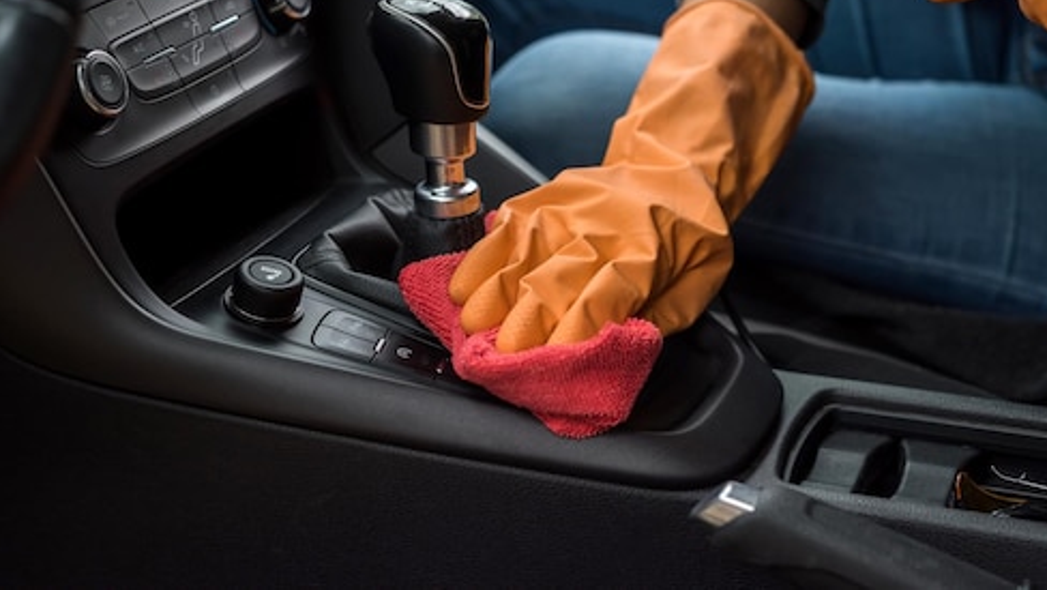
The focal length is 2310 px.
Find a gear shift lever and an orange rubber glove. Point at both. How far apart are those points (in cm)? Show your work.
Gear shift lever: at (438, 106), depth ≈ 123.9 cm
Orange rubber glove: at (646, 192), depth ≈ 131.1 cm
Difference across the image ≈ 12.4 cm
Depth difference = 131.1 − 123.9 = 7.2 cm
Straight-line distance = √(difference across the image² + depth difference²) = √(12.4² + 7.2²) = 14.3 cm
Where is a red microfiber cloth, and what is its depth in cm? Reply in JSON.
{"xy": [539, 372], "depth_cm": 117.9}
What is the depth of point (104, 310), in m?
1.184
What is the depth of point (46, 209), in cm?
116.8
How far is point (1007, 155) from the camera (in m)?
1.531
